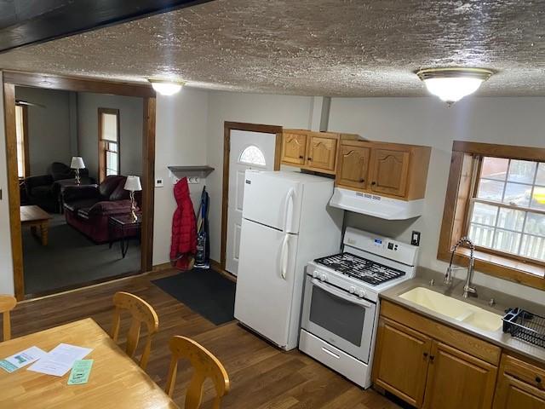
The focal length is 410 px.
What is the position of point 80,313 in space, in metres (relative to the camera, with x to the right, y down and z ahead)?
(-1.94, 1.10, 4.13)

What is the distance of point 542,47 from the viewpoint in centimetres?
111

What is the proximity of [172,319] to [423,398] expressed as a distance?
245 centimetres

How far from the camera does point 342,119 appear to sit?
3.94 metres

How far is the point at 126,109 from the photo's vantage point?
23.7 ft

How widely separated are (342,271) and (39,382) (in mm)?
2285

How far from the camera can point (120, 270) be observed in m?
5.34

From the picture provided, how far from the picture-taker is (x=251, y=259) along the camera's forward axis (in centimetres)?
395

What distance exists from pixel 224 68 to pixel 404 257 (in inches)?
91.5

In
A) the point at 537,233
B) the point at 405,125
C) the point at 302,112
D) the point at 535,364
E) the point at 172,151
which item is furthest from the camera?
the point at 172,151

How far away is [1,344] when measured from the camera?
7.44 feet

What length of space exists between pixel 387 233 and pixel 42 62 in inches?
114

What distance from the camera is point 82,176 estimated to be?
8.43m

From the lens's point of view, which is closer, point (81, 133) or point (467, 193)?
point (467, 193)

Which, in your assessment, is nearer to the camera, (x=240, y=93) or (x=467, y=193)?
(x=467, y=193)

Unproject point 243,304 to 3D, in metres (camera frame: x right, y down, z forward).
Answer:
(-0.29, 1.00, 4.08)

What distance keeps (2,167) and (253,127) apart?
257cm

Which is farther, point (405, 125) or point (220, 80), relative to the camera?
point (405, 125)

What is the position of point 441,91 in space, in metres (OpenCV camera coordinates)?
(0.69, -0.46, 1.67)

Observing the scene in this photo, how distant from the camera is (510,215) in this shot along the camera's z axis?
3.08 meters

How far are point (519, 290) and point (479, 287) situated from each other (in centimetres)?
28

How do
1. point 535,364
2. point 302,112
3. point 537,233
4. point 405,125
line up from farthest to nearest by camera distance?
point 302,112 → point 405,125 → point 537,233 → point 535,364

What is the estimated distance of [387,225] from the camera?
12.0ft
